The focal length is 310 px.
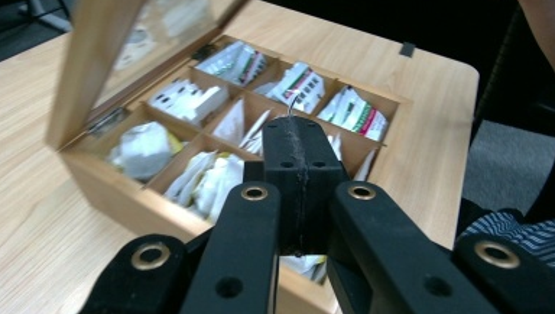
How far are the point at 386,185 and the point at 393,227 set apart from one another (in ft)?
0.937

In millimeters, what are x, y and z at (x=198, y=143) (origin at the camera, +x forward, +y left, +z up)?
(262, 67, 11)

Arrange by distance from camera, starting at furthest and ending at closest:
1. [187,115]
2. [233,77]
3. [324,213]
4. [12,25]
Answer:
1. [12,25]
2. [233,77]
3. [187,115]
4. [324,213]

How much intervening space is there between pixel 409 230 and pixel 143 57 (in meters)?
0.251

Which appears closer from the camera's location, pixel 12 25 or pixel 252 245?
pixel 252 245

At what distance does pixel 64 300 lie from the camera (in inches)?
9.17

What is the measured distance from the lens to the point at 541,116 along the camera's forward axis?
42.1cm

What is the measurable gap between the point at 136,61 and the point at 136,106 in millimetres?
44

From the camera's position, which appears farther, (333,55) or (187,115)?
(333,55)

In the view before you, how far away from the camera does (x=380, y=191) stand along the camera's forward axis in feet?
0.264

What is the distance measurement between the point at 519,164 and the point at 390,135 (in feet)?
4.444

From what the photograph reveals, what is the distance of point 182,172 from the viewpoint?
0.816ft

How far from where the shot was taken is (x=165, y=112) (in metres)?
0.274

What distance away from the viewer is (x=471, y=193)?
3.871 ft

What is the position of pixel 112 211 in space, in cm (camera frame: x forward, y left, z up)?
(26.5, 14.2, -4.7)

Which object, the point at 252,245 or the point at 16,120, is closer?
the point at 252,245

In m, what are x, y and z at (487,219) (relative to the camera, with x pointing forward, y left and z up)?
(0.389, -0.256, -0.076)

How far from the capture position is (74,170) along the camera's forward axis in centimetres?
24.1

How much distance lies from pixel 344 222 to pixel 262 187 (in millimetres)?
22

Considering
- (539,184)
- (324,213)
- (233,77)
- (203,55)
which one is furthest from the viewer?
(539,184)

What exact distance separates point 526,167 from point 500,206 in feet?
0.936

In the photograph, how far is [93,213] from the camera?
0.282m

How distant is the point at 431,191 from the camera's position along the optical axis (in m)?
0.338
